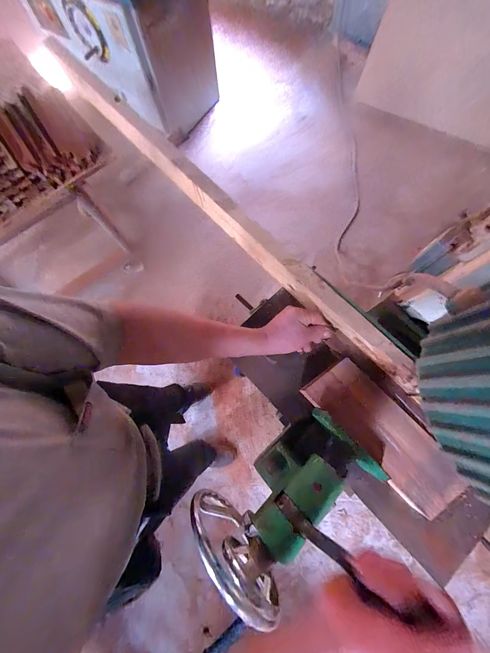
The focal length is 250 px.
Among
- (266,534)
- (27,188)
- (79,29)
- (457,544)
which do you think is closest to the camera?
(266,534)

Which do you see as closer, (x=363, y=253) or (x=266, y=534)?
(x=266, y=534)

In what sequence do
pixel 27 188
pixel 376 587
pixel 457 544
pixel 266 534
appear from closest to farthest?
1. pixel 376 587
2. pixel 266 534
3. pixel 457 544
4. pixel 27 188

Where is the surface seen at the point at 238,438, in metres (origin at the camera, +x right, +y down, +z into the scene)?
(-0.032, 0.560, 1.232)

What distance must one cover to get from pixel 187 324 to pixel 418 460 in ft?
1.366

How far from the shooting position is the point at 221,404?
1299 mm

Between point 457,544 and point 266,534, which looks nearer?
point 266,534

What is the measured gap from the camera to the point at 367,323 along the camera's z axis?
16.27 inches

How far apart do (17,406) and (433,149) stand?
7.842 feet

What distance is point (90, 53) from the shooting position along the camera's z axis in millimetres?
1326

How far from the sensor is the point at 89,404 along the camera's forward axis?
0.873 ft

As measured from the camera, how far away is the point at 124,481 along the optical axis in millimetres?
305

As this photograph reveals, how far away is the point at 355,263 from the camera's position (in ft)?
4.906

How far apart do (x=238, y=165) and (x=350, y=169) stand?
788 mm

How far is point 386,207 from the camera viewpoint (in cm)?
189.2

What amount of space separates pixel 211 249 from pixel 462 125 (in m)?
1.730

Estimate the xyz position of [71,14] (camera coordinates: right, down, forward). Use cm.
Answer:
(-76.2, -136.8, 108.5)

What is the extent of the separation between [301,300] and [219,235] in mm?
1072

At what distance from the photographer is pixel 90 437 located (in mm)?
264

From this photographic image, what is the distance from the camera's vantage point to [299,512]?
1.080 ft

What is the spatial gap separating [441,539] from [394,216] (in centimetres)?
206.8

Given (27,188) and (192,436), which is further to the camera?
(192,436)

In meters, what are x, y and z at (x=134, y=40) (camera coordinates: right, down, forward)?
(-0.417, -1.082, 0.934)
